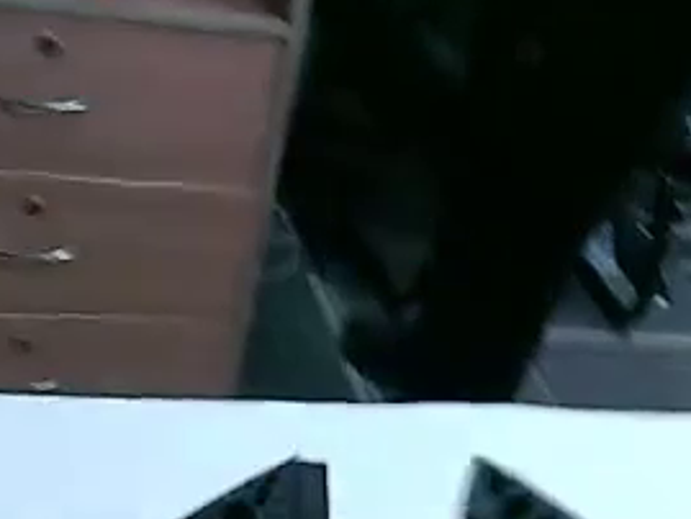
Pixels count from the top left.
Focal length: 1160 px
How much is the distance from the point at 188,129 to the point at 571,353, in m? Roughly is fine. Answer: Somewhere around 1.05 m.
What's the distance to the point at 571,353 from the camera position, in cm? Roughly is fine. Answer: About 228 cm from the camera.
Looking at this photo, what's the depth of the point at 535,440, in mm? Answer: Approximately 643 mm.
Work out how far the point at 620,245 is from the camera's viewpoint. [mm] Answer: About 2634 mm from the camera.
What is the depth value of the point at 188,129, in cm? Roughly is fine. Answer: Somewhere near 155 cm.
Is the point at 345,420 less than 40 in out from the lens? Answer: Yes
